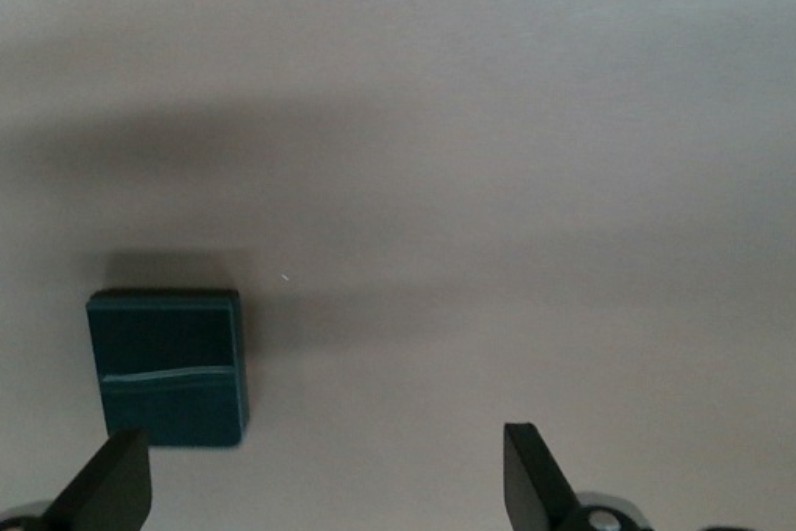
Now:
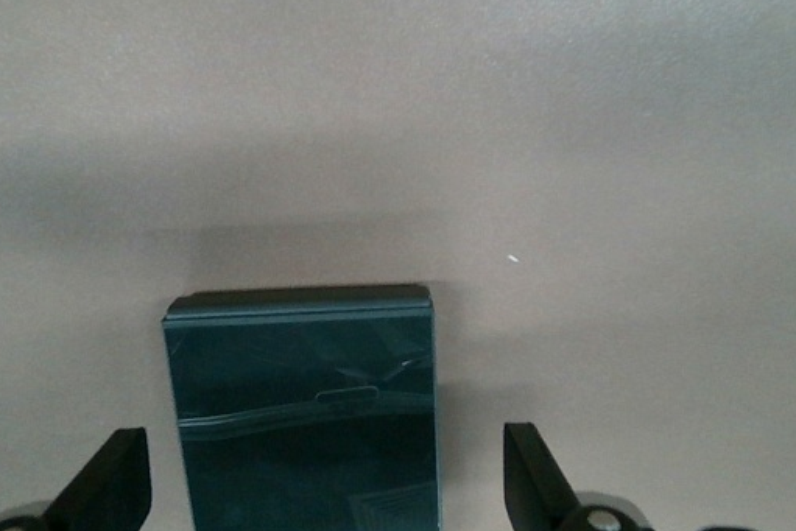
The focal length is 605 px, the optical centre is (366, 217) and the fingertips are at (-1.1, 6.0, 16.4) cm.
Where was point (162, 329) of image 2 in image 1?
[86, 311]
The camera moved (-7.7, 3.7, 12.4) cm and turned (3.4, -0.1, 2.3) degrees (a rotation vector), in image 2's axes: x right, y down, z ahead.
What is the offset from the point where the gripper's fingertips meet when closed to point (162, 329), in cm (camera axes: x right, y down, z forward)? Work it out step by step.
Same point in image 1: (86, 311)
Lens distortion: small
Corrected for the turn = (86, 311) rotated by (-3.4, 0.1, -2.3) degrees = (89, 359)
Shift in x = 89 − 162 = -73 px
Pixels from centre = 89 − 366 = -277 px
Depth = (focal length × move right − pixels from centre × move ahead) ÷ shift = (605 × (-7.7) − (-277) × 12.4) ÷ (-73) = (-4658.5 − (-3434.8)) ÷ (-73) = -1223.7 ÷ (-73) = 16.8 cm
Right of the camera = (x − centre x) × depth ÷ focal length = (162 − 366) × 16.8 ÷ 605 = -5.7 cm
Down from the camera = (y − centre y) × depth ÷ focal length = (329 − 217) × 16.8 ÷ 605 = 3.1 cm
From the fingertips = (right, down, depth) − fingertips = (-5.7, 3.1, 16.8) − (-1.1, 6.0, 16.4) = (-4.6, -2.9, 0.4) cm
Between the fingers? no
